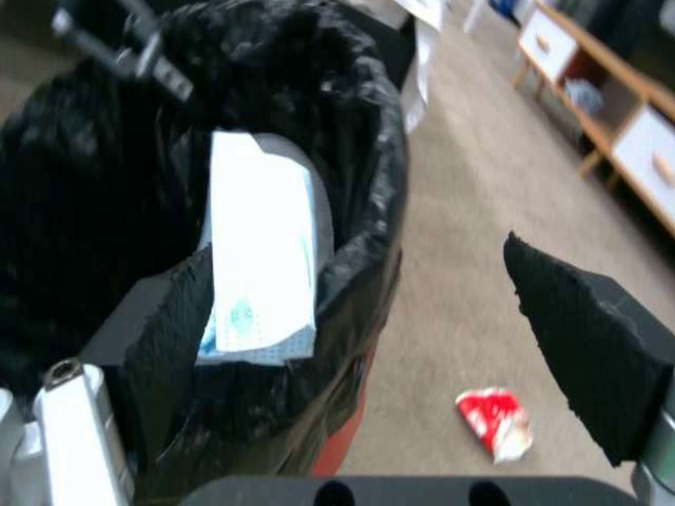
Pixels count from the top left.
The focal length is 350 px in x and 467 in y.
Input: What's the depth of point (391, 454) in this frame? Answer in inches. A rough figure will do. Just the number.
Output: 23
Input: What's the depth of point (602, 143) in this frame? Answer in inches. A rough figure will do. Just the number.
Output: 69
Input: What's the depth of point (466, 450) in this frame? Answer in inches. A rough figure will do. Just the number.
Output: 25
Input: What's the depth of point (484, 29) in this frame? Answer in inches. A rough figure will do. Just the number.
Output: 125
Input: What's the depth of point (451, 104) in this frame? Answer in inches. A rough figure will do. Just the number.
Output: 67
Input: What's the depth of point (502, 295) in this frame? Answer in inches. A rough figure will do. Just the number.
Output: 38
